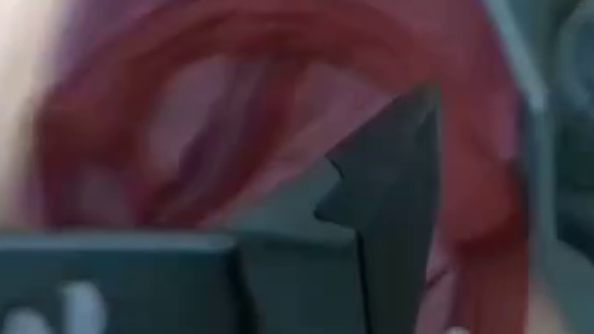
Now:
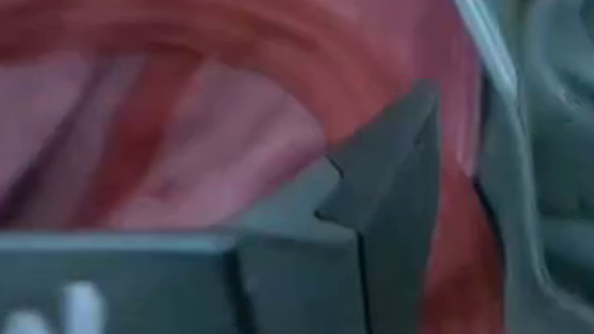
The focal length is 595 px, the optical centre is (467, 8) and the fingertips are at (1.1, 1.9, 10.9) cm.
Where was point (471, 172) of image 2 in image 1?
[509, 155]
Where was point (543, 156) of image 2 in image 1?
[566, 145]
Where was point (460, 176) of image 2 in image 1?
[497, 160]
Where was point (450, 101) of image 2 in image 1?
[497, 99]
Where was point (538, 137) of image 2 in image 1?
[562, 130]
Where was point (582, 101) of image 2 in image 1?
out of view
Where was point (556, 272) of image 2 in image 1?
[570, 239]
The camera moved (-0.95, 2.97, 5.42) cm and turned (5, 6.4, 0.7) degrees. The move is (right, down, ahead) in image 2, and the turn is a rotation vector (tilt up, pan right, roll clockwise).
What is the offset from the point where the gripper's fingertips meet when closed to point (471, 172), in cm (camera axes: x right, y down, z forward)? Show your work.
Same point in image 1: (509, 155)
Lens distortion: small
With the camera's turn undone = (509, 155) rotated by (-5, -6.4, -0.7) degrees = (445, 211)
Shift in y = 211 - 172 = 39 px
Pixels from centre = 211 - 8 = 203 px
Depth = (focal length × move down - pixels from centre × move ahead) / shift = (595 × 2.97 - 203 × 5.42) / 39 = (1767.15 - 1100.26) / 39 = 666.89 / 39 = 17.1 cm
Right of the camera = (x - centre x) × depth / focal length = (471 - 467) × 17.1 / 595 = 0.1 cm
Down from the camera = (y - centre y) × depth / focal length = (172 - 8) × 17.1 / 595 = 4.7 cm
Offset = (right, down, depth) - fingertips = (0.1, 4.7, 17.1) - (1.1, 1.9, 10.9) = (-1.0, 2.8, 6.2) cm
Would closing now pinch that exact spot? no
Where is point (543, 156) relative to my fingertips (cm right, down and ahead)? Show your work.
Same point in image 1: (566, 145)
Lens distortion: small
With the camera's turn undone = (566, 145) rotated by (-5, -6.4, -0.7) degrees = (502, 198)
Shift in y = 198 - 156 = 42 px
Pixels from centre = 198 - 8 = 190 px
Depth = (focal length × move down - pixels from centre × move ahead) / shift = (595 × 2.97 - 190 × 5.42) / 42 = (1767.15 - 1029.8) / 42 = 737.35 / 42 = 17.6 cm
Right of the camera = (x - centre x) × depth / focal length = (543 - 467) × 17.6 / 595 = 2.2 cm
Down from the camera = (y - centre y) × depth / focal length = (156 - 8) × 17.6 / 595 = 4.4 cm
Offset = (right, down, depth) - fingertips = (2.2, 4.4, 17.6) - (1.1, 1.9, 10.9) = (1.1, 2.5, 6.7) cm
Would closing now pinch that exact spot? no
